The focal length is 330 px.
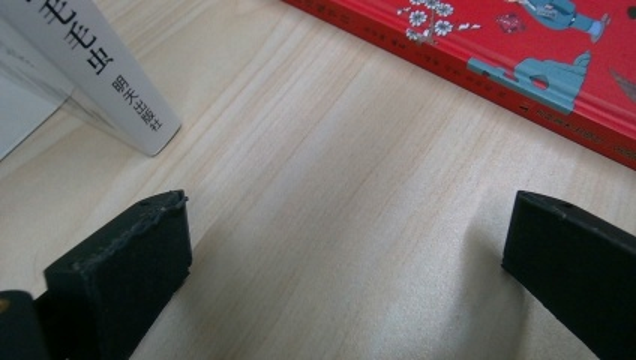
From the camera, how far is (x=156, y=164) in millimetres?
110

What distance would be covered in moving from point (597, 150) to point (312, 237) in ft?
0.33

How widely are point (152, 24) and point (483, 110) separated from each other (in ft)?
0.46

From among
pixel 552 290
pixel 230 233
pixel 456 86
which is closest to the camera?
pixel 552 290

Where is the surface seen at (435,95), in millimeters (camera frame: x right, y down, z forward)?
(44, -32, 122)

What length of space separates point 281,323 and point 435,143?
0.08 m

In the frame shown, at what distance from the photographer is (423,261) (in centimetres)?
9.7

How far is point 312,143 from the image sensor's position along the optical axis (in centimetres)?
11.4

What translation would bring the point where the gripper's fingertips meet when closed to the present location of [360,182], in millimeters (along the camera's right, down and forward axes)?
(4, -7, -6)

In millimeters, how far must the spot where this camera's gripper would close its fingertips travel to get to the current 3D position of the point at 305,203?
16

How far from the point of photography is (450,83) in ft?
0.41

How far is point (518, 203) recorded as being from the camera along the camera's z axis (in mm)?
80

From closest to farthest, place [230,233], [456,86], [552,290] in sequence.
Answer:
[552,290] < [230,233] < [456,86]

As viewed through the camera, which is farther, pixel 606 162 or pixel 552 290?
pixel 606 162

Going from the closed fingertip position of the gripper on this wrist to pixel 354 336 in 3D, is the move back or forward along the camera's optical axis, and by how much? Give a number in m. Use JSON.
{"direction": "back", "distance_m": 0.025}

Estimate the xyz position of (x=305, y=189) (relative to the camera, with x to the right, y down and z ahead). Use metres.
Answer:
(-0.004, 0.003, 0.106)

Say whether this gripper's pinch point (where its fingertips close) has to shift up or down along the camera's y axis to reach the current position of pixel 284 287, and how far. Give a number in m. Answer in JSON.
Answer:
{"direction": "down", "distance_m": 0.023}

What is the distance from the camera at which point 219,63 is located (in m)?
0.13

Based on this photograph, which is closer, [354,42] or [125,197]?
[125,197]

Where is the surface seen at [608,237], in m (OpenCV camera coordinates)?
(0.054, 0.011, 0.060)

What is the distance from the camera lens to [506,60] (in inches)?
4.56

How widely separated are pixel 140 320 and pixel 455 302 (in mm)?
80

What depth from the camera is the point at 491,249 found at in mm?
98

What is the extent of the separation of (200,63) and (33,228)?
79mm

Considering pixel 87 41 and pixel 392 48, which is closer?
pixel 87 41

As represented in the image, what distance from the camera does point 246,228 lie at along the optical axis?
0.10 meters

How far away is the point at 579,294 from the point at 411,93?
0.267ft
